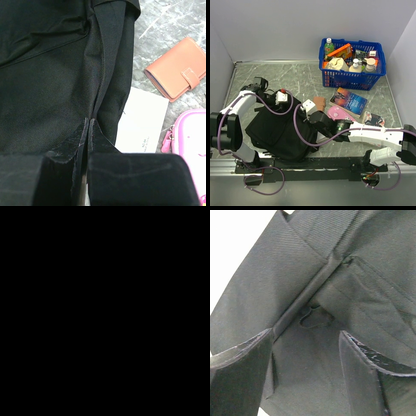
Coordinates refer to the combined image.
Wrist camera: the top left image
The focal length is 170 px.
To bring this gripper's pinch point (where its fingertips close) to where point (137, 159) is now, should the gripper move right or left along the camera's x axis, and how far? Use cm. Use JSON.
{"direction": "right", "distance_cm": 1.9}

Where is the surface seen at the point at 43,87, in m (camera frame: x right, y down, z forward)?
(-0.081, -0.021, 0.225)

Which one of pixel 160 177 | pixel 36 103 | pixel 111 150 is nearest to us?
pixel 160 177

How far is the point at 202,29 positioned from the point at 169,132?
0.731 ft

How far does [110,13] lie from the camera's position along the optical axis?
0.20 meters

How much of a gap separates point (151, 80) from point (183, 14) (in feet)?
0.52

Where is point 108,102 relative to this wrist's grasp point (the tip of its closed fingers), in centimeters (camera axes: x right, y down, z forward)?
(1.7, -1.8, 5.1)

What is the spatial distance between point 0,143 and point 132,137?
0.18 metres

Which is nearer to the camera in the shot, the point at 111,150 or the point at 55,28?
the point at 111,150

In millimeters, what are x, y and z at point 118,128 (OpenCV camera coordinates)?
(24, 39, 258)

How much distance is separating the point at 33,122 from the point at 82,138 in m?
0.14

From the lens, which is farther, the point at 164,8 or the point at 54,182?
the point at 164,8

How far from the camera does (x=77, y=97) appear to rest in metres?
0.20

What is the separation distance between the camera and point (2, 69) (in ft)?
0.81

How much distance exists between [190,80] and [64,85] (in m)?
0.22

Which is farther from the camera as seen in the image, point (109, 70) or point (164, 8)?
point (164, 8)

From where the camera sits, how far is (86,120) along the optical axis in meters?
0.14

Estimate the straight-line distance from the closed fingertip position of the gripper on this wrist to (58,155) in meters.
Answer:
0.08

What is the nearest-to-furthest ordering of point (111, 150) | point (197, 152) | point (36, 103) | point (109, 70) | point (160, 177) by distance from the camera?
1. point (160, 177)
2. point (111, 150)
3. point (109, 70)
4. point (36, 103)
5. point (197, 152)

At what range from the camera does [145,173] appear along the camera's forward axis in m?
0.03

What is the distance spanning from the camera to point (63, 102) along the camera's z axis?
8.29 inches

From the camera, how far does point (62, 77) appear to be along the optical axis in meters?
0.22

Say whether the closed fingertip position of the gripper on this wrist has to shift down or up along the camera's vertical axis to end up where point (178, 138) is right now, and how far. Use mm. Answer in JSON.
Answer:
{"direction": "down", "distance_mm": 40}

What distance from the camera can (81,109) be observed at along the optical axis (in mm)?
192

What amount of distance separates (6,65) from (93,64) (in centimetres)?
14.9

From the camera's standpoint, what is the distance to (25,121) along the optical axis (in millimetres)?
215

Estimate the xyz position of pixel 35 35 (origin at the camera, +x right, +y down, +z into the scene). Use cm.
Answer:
(-9.9, -9.9, 24.2)
